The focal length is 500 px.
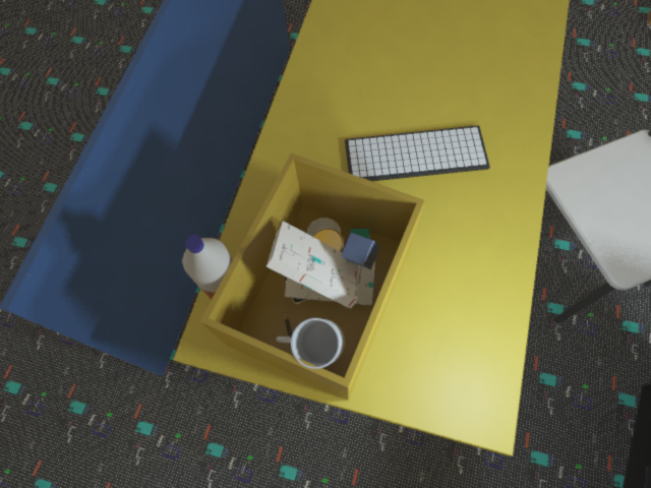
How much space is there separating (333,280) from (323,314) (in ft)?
0.618

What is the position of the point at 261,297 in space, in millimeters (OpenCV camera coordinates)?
(-149, 125, 1176)

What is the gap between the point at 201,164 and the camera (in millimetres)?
1751

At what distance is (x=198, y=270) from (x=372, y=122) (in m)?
0.672

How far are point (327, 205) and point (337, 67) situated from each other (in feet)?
1.562

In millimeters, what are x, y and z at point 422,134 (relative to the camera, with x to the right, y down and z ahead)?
(255, -287, 1315)

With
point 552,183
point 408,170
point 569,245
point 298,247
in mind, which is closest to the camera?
point 298,247

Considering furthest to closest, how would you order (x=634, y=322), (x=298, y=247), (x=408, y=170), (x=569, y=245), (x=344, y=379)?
(x=569, y=245), (x=634, y=322), (x=408, y=170), (x=298, y=247), (x=344, y=379)

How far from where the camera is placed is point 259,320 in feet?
3.786

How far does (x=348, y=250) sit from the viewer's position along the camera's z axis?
101.8 centimetres

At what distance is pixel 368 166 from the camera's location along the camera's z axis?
4.215 feet

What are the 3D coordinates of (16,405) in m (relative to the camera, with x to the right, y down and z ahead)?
(-1.127, 0.589, 1.831)

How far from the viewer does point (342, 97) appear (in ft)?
4.577

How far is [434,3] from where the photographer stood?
1515 mm

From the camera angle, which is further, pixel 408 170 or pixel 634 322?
pixel 634 322

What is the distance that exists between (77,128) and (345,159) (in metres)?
1.578

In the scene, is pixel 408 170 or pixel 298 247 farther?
pixel 408 170

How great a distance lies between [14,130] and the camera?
231.6 cm

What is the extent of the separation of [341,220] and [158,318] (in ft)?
2.683

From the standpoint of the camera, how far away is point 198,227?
6.076 ft

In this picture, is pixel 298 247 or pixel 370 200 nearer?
pixel 298 247

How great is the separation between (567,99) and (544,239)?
2.339ft

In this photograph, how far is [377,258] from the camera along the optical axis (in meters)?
1.200
